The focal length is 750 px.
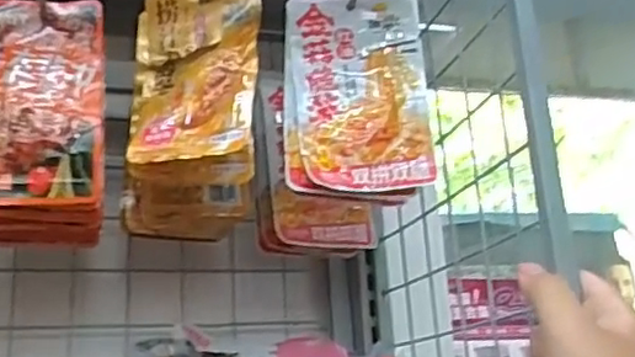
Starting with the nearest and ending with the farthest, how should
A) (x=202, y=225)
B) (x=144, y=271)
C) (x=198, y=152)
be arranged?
(x=198, y=152) < (x=202, y=225) < (x=144, y=271)

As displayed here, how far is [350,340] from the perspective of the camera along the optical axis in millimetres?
727

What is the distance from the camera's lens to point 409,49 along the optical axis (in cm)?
57.2

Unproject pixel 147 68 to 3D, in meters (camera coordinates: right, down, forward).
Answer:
(-0.128, -0.083, 0.559)

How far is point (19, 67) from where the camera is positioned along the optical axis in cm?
53.5

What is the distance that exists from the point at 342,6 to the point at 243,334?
32.6 cm

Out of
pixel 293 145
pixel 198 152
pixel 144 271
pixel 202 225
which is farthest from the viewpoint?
pixel 144 271

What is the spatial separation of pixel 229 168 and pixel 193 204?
0.276 ft

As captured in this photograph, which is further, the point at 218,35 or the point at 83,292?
the point at 83,292

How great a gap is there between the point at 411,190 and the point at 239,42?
16.4cm

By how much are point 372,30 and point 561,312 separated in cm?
27.8

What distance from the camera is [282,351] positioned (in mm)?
648

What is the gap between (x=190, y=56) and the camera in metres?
0.544

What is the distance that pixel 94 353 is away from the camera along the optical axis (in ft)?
2.218

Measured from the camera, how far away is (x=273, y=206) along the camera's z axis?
25.40 inches

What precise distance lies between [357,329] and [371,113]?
256 millimetres

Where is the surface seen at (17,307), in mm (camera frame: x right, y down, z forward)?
(-270, 116, 672)

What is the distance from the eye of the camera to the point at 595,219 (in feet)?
7.388

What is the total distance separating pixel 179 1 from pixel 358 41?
13.9cm

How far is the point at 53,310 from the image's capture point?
67.7cm

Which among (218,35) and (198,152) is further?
(218,35)

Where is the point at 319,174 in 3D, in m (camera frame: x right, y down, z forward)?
(0.001, -0.003, 0.525)

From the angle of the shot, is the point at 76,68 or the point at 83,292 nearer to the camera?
the point at 76,68
